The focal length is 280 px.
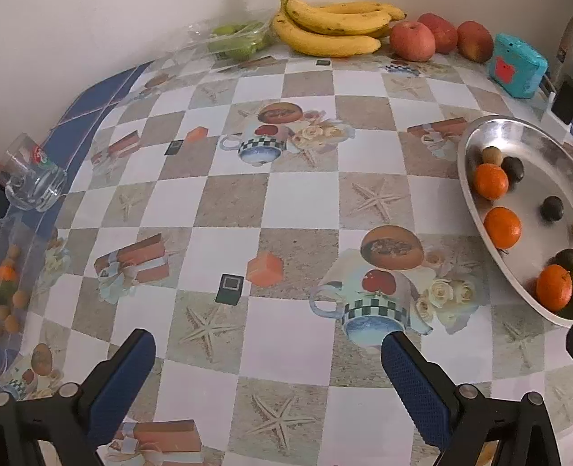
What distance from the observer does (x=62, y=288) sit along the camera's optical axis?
0.246 metres

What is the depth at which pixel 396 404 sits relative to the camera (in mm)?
159

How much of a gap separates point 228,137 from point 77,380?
0.318 meters

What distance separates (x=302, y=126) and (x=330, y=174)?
78mm

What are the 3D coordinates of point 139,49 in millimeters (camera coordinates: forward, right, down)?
(474, -329, -436)

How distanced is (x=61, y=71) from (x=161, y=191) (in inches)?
25.93

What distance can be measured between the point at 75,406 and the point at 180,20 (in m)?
0.642

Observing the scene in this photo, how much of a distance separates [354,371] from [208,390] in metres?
0.111

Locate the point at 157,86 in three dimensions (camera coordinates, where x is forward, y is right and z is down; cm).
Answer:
(41.3, -22.7, -27.1)

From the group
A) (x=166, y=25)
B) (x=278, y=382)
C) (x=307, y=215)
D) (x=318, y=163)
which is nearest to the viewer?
(x=278, y=382)

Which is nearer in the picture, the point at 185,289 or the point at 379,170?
the point at 185,289

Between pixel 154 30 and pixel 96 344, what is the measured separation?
2.010 ft

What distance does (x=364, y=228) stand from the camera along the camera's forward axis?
0.227 m

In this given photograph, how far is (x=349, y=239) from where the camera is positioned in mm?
225

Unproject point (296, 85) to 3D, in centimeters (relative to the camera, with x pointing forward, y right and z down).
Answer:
(33.2, 1.7, -19.6)

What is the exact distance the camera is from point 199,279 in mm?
227

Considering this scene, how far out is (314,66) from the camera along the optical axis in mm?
351

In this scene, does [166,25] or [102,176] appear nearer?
[102,176]

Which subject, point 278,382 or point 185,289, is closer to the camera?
point 278,382

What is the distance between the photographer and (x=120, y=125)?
0.364 meters

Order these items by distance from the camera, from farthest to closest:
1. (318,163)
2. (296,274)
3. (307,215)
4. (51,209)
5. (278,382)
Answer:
(51,209), (318,163), (307,215), (296,274), (278,382)

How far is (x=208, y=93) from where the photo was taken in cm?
35.6

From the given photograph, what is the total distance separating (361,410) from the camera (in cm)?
16.1
